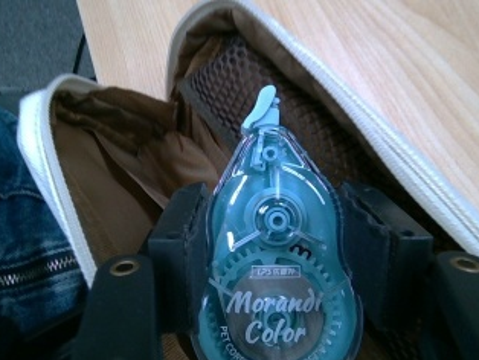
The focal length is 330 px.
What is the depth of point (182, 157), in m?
0.193
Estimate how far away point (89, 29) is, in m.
0.242
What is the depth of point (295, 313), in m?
0.079
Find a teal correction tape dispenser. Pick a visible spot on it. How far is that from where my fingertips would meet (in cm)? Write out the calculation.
Where the fingertips would meet: pixel (271, 202), depth ~ 11.2 cm
Teal correction tape dispenser: pixel (279, 318), depth ~ 7.9 cm
Ahead = object depth - fingertip depth = 7.9 - 11.2 = -3.3 cm
Right of the fingertips ~ -0.1 cm
Down from the fingertips ~ 2.6 cm
Total distance = sqrt(ahead**2 + right**2 + down**2) = sqrt((-3.3)**2 + (-0.1)**2 + 2.6**2) = 4.2 cm
